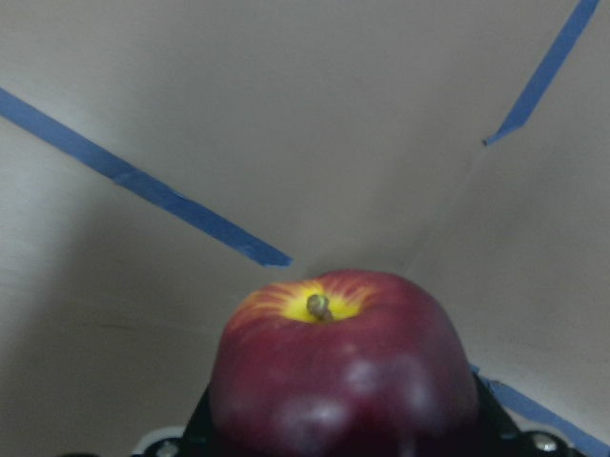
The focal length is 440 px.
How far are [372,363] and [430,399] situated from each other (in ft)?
0.067

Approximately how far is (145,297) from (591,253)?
0.219 metres

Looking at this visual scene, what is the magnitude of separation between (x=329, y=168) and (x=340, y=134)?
16 millimetres

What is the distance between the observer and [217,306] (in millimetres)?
202

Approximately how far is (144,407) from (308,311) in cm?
9.9

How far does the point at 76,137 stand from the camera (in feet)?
0.619

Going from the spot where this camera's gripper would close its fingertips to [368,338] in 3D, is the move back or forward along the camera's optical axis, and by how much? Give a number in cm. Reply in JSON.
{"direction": "back", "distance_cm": 2.1}

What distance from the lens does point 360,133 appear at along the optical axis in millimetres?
204

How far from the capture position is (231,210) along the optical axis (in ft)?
0.655

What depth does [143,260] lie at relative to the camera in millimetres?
197

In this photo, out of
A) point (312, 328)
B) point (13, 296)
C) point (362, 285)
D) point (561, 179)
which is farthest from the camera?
point (561, 179)

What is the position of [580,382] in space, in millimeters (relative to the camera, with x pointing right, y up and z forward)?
(142, -79, 229)

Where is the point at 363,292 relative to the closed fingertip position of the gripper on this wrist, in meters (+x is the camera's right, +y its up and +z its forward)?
(0.009, 0.034, 0.007)

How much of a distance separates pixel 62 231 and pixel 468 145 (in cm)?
18.8

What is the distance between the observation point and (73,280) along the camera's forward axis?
0.636 feet

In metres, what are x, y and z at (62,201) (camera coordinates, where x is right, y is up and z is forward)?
(-0.106, 0.013, 0.190)

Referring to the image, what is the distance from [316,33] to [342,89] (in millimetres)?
27

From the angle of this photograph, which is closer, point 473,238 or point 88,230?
point 88,230

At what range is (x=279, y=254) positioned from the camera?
204 mm

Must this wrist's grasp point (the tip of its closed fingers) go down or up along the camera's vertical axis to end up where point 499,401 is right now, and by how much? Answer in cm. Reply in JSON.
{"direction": "down", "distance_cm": 2.9}

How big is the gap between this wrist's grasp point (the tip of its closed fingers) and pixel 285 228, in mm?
76

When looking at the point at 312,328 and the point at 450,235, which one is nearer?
the point at 312,328

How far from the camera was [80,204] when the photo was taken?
0.191 metres

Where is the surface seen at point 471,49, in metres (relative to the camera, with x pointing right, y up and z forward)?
(0.077, 0.085, 0.207)

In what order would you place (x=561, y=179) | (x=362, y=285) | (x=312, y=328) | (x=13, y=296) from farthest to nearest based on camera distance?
(x=561, y=179) > (x=13, y=296) > (x=362, y=285) > (x=312, y=328)

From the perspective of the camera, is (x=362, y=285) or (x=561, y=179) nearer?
(x=362, y=285)

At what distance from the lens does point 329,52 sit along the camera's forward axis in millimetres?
199
